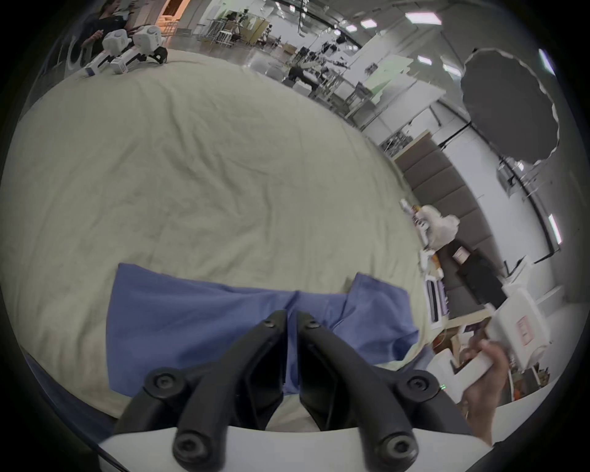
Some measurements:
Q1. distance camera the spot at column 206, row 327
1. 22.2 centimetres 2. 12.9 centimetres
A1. 2. 12.9 centimetres

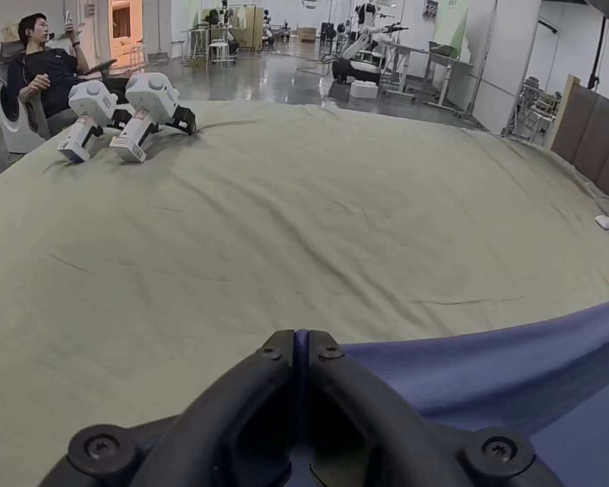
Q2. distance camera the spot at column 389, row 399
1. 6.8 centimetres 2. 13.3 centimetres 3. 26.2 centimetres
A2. 1. 6.8 centimetres

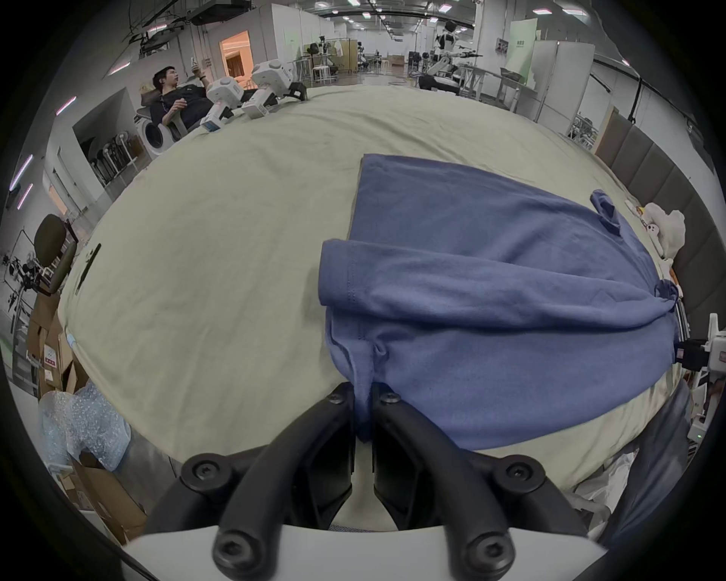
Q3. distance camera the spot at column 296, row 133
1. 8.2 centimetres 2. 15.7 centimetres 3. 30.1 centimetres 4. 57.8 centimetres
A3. 3. 30.1 centimetres

